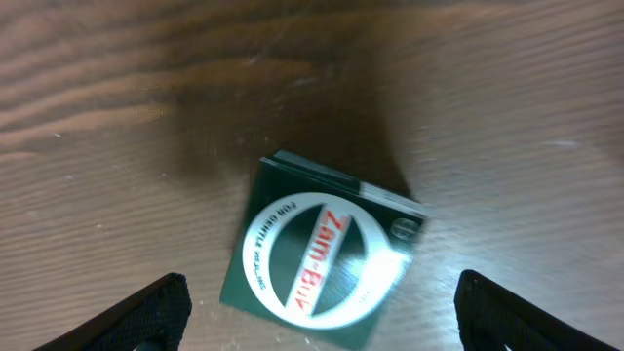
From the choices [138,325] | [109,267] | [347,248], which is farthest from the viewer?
[109,267]

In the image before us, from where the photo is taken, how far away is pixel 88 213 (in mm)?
153

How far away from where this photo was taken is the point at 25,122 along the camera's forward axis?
145mm

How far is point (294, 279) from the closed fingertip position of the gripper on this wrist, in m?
0.025

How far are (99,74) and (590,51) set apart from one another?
0.195 meters

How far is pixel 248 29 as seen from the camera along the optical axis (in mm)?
125

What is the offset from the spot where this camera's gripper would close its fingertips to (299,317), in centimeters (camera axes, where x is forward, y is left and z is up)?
(2.8, 0.5, -2.1)

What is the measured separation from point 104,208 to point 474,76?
0.570 feet

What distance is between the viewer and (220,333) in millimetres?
162

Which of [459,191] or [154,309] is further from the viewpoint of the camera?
[459,191]

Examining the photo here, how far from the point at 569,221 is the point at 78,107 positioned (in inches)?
8.58

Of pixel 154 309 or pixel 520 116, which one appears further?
pixel 520 116

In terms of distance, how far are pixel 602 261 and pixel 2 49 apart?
0.274 metres

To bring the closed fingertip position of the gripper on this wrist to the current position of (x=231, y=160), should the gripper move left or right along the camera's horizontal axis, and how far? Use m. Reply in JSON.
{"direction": "left", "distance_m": 0.036}

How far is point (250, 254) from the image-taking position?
120 millimetres

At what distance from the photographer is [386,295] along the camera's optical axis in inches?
4.64

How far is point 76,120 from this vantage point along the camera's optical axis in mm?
142

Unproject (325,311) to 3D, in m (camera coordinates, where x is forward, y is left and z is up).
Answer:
(0.121, -0.004, -0.052)

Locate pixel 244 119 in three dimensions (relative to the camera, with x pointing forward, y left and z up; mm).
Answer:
(134, 30, 24)

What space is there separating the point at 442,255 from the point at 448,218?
0.058 feet

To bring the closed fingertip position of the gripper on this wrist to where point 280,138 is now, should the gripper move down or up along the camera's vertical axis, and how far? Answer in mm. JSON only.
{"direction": "up", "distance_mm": 50}

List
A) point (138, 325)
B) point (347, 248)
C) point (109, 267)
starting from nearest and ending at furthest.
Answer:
1. point (138, 325)
2. point (347, 248)
3. point (109, 267)

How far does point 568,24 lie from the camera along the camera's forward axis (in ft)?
0.373

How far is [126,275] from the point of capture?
0.159 meters

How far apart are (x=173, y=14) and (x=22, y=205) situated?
0.122 m

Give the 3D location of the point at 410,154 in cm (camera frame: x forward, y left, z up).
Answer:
(13.1, -4.0, 0.9)
